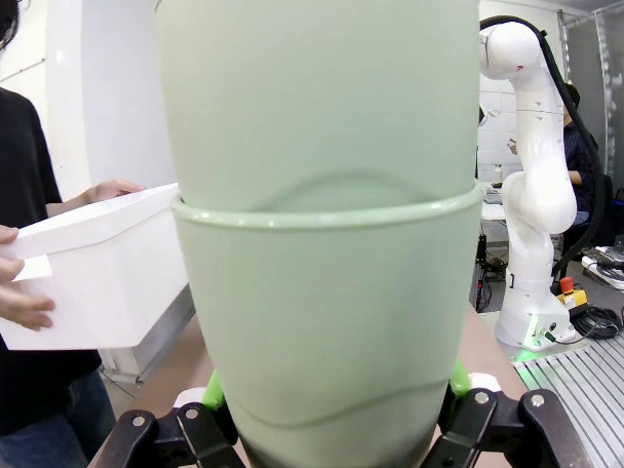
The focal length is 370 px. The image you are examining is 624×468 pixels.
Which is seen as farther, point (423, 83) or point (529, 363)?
point (529, 363)

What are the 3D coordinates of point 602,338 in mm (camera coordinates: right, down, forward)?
(753, 267, 725)

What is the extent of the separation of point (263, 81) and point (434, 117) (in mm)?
32

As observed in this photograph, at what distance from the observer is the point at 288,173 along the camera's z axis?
6.6 cm

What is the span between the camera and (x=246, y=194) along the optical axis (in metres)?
0.07

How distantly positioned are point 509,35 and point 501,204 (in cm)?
176.0

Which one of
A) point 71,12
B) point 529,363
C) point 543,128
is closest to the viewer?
point 543,128

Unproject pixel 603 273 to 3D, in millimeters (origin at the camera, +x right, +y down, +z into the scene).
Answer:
(860, 114, 852)

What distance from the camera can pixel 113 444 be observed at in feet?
0.26

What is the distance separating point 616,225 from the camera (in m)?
2.49

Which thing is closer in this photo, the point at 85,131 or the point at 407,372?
the point at 407,372

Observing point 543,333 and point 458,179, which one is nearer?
point 458,179

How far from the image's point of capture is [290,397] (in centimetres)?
8.1

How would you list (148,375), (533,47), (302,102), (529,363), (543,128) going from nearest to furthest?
(302,102) → (533,47) → (543,128) → (529,363) → (148,375)

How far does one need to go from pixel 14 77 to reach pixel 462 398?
4472 millimetres

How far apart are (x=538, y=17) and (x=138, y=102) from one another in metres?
3.90

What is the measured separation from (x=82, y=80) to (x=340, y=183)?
1.95m

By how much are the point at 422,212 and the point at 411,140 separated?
0.01m

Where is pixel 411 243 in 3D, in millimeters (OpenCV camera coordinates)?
(19, 2, 69)

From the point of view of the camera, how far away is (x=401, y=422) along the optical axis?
87 mm

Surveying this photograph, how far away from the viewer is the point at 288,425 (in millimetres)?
85

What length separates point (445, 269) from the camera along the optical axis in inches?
2.97

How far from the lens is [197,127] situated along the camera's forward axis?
69mm
